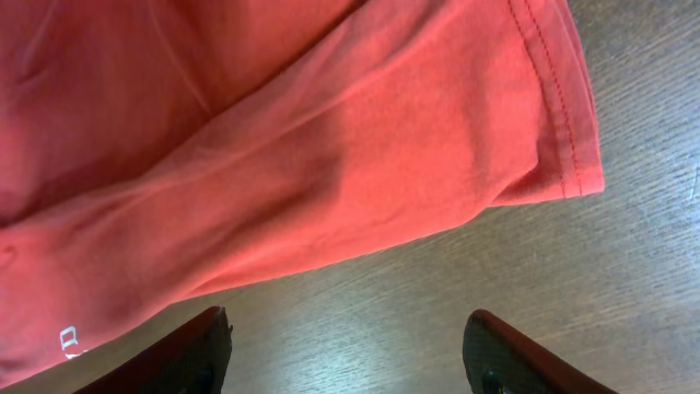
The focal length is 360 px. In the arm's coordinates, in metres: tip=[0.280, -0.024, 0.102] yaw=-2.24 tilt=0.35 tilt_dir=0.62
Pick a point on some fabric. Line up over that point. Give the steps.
Fabric: pixel (246, 140)
Going straight down, the gripper lands at: (410, 204)
Gap right in the picture ≈ -0.099 m
Gap up in the picture ≈ 0.026 m
Picture right, in the arm's axes = (cos(yaw), sin(yaw)) = (cos(-2.24), sin(-2.24)) = (-0.620, -0.784)
Picture up, in the arm's axes = (-sin(yaw), cos(yaw)) = (0.784, -0.620)
Move = gap right × picture right + gap up × picture up = -0.099 × (-0.620, -0.784) + 0.026 × (0.784, -0.620) = (0.082, 0.061) m
Goal = tip + move = (0.280, -0.024) + (0.082, 0.061) = (0.362, 0.037) m
Distance to move = √(0.082² + 0.061²) = 0.102 m
Lined up to begin with (within 0.02 m)? 0.102 ≥ 0.02, so no
